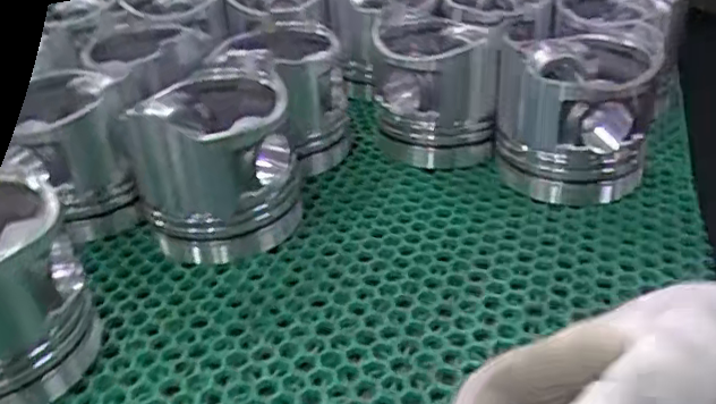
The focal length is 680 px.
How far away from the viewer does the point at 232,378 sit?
304mm

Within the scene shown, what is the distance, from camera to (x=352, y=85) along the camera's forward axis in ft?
1.79

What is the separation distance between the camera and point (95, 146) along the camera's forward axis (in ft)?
1.27

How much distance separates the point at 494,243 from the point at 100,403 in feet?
0.71

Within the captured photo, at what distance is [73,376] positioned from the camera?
1.068 ft

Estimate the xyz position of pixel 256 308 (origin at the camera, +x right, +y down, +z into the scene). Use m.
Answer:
(-0.051, 0.053, 0.341)

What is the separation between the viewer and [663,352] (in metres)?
0.18

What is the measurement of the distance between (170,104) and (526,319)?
0.23m

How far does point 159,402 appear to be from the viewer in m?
0.29

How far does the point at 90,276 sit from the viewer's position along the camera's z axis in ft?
1.23

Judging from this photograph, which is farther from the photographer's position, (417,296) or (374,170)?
(374,170)

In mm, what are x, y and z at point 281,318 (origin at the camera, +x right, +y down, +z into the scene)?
(-38, 57, 335)

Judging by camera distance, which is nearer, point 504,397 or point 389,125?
point 504,397

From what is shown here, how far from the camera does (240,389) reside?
0.30 m

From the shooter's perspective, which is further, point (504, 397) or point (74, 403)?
point (74, 403)

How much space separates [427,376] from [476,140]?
0.621 ft

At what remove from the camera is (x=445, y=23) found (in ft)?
1.60

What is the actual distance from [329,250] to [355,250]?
15 mm

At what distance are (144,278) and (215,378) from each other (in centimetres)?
9.1

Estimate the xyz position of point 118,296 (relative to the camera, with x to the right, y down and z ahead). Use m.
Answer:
(-0.125, 0.049, 0.354)

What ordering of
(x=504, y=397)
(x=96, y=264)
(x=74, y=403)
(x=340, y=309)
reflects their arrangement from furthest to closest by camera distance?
(x=96, y=264)
(x=340, y=309)
(x=74, y=403)
(x=504, y=397)

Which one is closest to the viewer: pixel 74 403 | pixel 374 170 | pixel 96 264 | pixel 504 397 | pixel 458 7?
pixel 504 397

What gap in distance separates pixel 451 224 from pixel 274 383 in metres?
0.15
